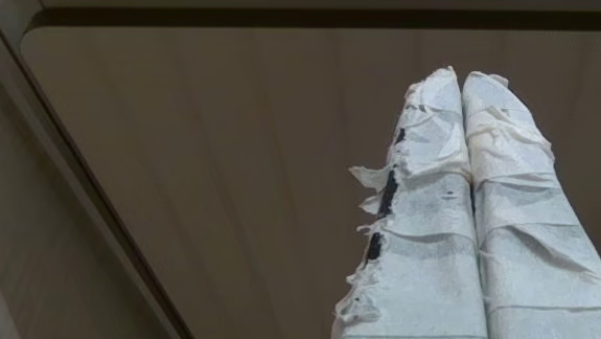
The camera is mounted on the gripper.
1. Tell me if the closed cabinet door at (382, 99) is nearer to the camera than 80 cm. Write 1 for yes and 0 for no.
1
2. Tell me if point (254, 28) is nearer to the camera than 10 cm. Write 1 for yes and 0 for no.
0
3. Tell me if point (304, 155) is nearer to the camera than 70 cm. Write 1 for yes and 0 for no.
1
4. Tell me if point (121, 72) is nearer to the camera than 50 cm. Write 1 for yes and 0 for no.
1
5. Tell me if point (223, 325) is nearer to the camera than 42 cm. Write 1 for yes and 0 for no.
0
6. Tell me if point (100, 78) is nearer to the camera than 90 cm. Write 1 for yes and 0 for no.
1
